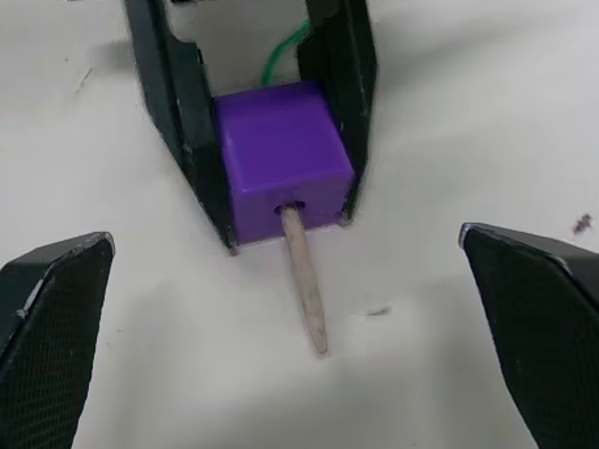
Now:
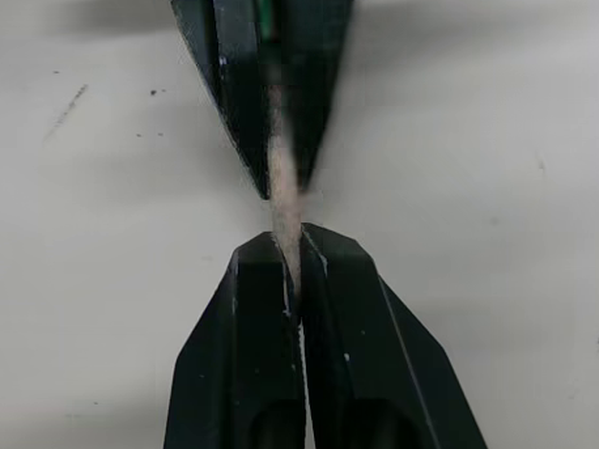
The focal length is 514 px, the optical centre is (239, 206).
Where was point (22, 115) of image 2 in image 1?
[43, 96]
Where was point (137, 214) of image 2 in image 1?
[152, 163]
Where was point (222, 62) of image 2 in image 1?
moved
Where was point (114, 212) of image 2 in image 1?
[131, 165]
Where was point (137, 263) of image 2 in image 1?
[156, 204]
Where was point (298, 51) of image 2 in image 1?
moved
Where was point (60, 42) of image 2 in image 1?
[71, 35]
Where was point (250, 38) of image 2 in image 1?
moved
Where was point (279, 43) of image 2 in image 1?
moved
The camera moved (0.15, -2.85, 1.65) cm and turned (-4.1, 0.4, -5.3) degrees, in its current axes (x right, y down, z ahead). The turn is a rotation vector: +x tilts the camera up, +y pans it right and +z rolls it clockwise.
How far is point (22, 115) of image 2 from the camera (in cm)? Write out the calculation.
In image 1: (43, 96)
Lens distortion: small
Corrected for the turn = (43, 96) rotated by (4.1, -0.4, 5.3) degrees = (48, 38)
Disparity in y = 38 - 115 = -77 px
Pixels from centre = 38 - 206 = -168 px
Depth = (focal length * move down - pixels from centre * move ahead) / disparity = (514 * (-2.85) - (-168) * 1.65) / (-77) = (-1464.9 - (-277.2)) / (-77) = -1187.7 / (-77) = 15.4 cm
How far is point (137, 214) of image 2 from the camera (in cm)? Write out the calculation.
In image 1: (152, 163)
Lens distortion: small
Corrected for the turn = (152, 163) rotated by (4.1, -0.4, 5.3) degrees = (154, 118)
Disparity in y = 118 - 214 = -96 px
Pixels from centre = 118 - 206 = -88 px
Depth = (focal length * move down - pixels from centre * move ahead) / disparity = (514 * (-2.85) - (-88) * 1.65) / (-96) = (-1464.9 - (-145.2)) / (-96) = -1319.7 / (-96) = 13.7 cm
